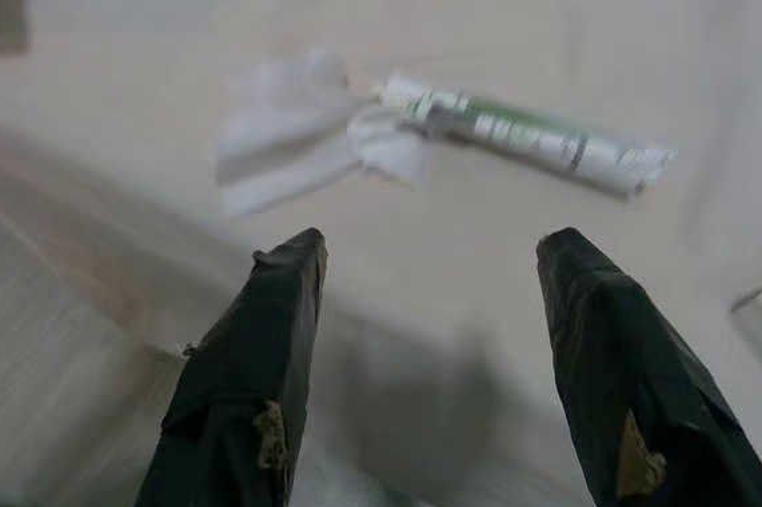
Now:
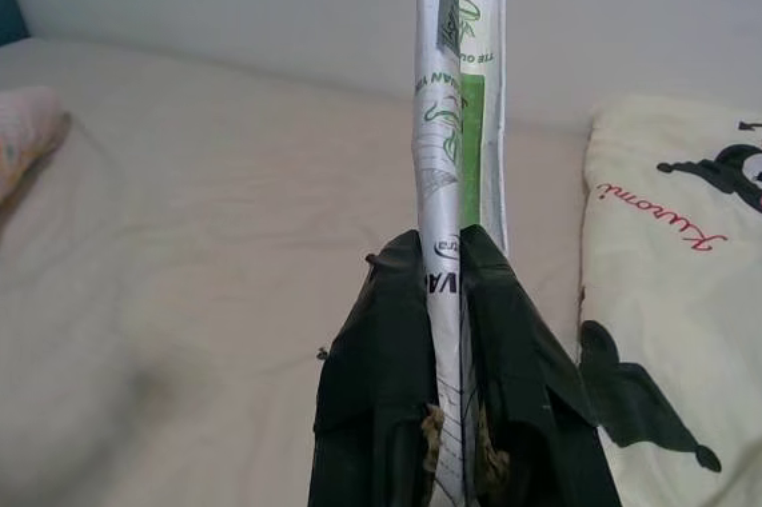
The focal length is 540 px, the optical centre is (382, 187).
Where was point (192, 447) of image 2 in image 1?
out of view
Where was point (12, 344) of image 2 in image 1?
out of view
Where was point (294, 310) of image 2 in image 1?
out of view
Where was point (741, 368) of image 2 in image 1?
out of view
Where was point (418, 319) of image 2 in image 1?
on the gripper
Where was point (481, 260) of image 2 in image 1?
on the gripper
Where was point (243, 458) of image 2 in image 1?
out of view
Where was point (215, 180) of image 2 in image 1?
out of view
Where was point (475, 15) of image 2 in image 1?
out of view
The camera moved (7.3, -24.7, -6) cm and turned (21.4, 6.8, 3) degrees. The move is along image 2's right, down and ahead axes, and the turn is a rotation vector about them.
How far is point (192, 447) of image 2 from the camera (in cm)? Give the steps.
Same point in image 1: out of view, so can't triangulate
Depth by eye: about 46.3 cm
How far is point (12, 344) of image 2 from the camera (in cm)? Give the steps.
Same point in image 1: out of view, so can't triangulate
Depth by eye: about 53.3 cm
